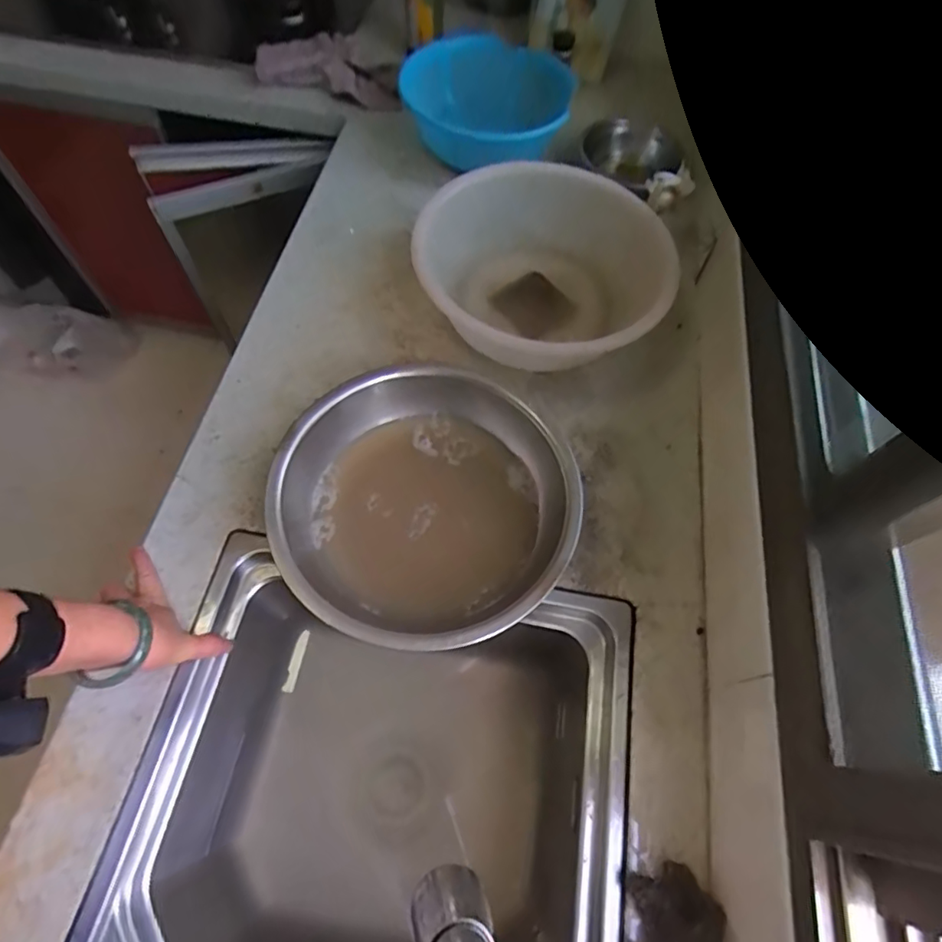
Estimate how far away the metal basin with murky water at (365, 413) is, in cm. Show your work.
Edges: (264, 504), (584, 504)
Real size: about 32.9 cm
Apparent size = 584 - 264 = 320 px
Focal length: about 540 px
Distance = focal length * real size / apparent size = 540 * 32.9 / 320 = 55.5 cm
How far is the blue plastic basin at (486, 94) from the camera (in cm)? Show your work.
Edges: (398, 91), (575, 91)
Real size: about 29.5 cm
Apparent size = 575 - 398 = 177 px
Distance = focal length * real size / apparent size = 540 * 29.5 / 177 = 90.0 cm
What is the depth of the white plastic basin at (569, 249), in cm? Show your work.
Edges: (412, 264), (680, 264)
Real size: about 34.4 cm
Apparent size = 680 - 412 = 268 px
Distance = focal length * real size / apparent size = 540 * 34.4 / 268 = 69.3 cm
